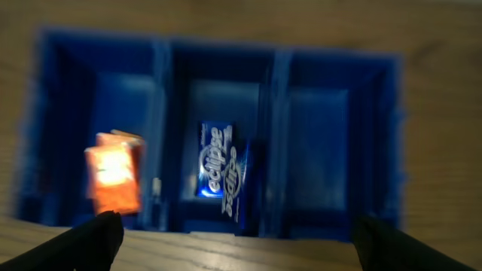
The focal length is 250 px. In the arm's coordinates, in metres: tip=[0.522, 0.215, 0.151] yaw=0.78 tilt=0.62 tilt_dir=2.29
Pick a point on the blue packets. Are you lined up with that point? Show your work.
Blue packets: pixel (224, 169)
Going straight down, the gripper lands at: (234, 188)
Offset right in the picture ≈ -0.011 m
Offset up in the picture ≈ 0.016 m
Picture right, in the arm's axes = (cos(yaw), sin(yaw)) = (cos(0.78), sin(0.78)) = (0.711, 0.703)
Picture up, in the arm's axes = (-sin(yaw), cos(yaw)) = (-0.703, 0.711)
Move = offset right · picture right + offset up · picture up = -0.011 · (0.711, 0.703) + 0.016 · (-0.703, 0.711) = (-0.019, 0.004) m
Target = tip + move = (0.522, 0.215) + (-0.019, 0.004) = (0.503, 0.219) m
Length of the move = √((-0.019)² + 0.004²) = 0.019 m
Lined up (within 0.02 m)? 0.019 < 0.02, so yes
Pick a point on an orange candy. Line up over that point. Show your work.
Orange candy: pixel (113, 177)
Going straight down, the gripper lands at: (234, 188)
Offset right in the picture ≈ -0.106 m
Offset up in the picture ≈ 0.006 m
Picture right, in the arm's axes = (cos(yaw), sin(yaw)) = (cos(0.78), sin(0.78)) = (0.711, 0.703)
Picture up, in the arm's axes = (-sin(yaw), cos(yaw)) = (-0.703, 0.711)
Move = offset right · picture right + offset up · picture up = -0.106 · (0.711, 0.703) + 0.006 · (-0.703, 0.711) = (-0.080, -0.070) m
Target = tip + move = (0.522, 0.215) + (-0.080, -0.070) = (0.442, 0.145) m
Length of the move = √((-0.080)² + (-0.070)²) = 0.106 m
Lined up to begin with (within 0.02 m)? 0.106 ≥ 0.02, so no
